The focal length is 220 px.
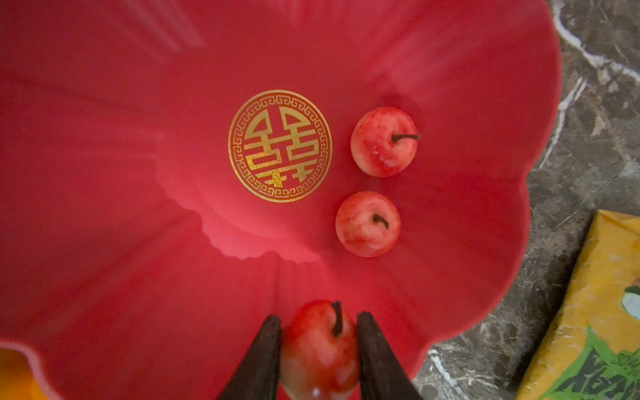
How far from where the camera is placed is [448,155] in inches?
5.02

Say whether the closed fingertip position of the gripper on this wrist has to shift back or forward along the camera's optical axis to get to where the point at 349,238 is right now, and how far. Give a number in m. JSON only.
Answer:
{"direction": "forward", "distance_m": 0.023}

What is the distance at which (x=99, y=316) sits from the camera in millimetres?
91

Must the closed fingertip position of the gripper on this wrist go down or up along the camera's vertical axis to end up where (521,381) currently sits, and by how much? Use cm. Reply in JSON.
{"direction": "down", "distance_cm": 9.4}

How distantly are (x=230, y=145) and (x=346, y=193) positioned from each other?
0.241 feet

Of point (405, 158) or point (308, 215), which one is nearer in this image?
point (405, 158)

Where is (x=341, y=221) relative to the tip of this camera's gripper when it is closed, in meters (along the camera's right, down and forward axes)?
(0.011, -0.039, 0.027)

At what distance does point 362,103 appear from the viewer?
0.137 metres

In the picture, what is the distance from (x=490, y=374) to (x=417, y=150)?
0.649ft

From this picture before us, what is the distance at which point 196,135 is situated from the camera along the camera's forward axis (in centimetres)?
12.2

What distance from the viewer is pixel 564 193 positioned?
181 millimetres

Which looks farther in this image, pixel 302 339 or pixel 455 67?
pixel 455 67

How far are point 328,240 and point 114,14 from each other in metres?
0.144

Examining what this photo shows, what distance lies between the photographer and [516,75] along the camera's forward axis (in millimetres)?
108

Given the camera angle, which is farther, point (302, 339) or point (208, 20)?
point (208, 20)

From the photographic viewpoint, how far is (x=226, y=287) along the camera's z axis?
4.83 inches

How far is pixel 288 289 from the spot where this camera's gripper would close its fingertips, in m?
0.043

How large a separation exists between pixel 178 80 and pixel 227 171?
0.049m

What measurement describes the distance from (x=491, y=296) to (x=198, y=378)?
0.470 ft

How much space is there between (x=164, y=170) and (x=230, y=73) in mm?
61

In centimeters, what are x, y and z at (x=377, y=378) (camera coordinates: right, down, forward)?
(1.7, 4.8, 6.4)

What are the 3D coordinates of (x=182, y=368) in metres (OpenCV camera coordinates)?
(-0.061, 0.070, 0.099)

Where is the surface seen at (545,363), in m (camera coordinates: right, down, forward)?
(0.184, 0.125, 0.181)

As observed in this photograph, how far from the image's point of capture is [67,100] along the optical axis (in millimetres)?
92

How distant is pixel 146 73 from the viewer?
11.0 centimetres
